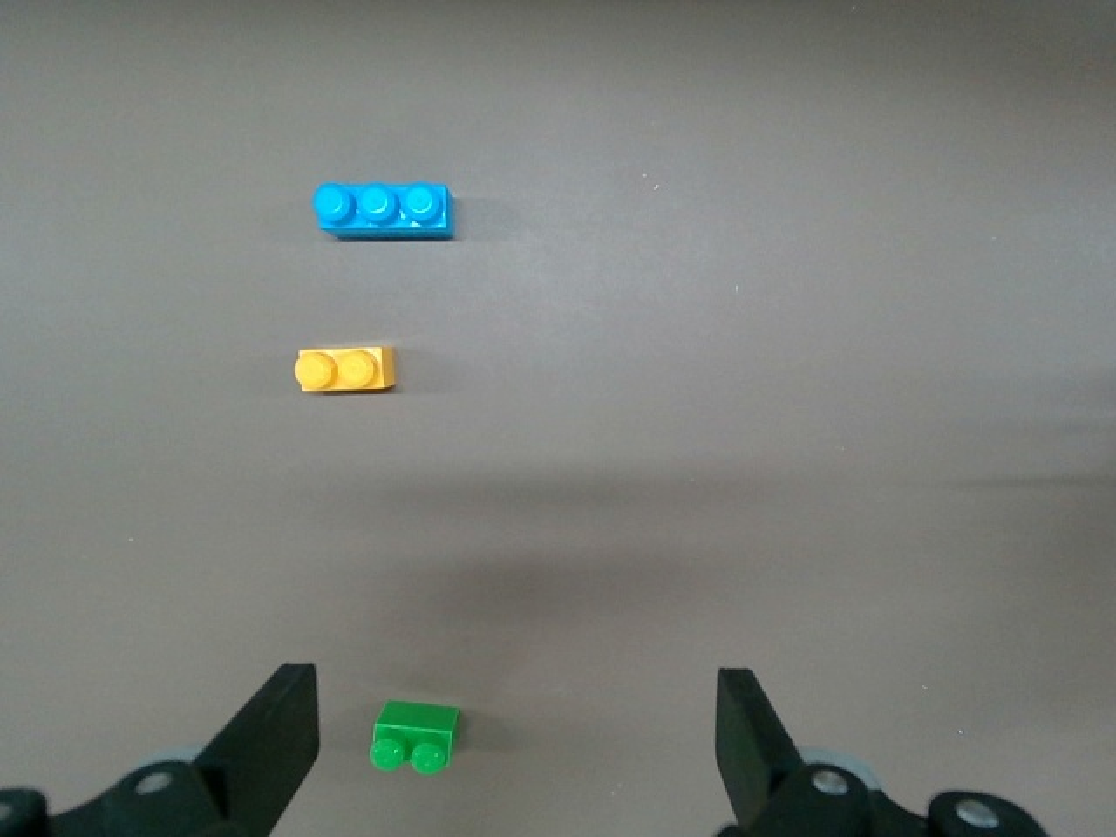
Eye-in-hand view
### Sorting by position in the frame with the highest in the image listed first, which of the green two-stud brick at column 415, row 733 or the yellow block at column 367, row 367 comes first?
the yellow block

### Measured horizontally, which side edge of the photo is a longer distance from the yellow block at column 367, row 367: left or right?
right

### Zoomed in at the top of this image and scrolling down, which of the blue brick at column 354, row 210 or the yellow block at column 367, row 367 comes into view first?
the blue brick

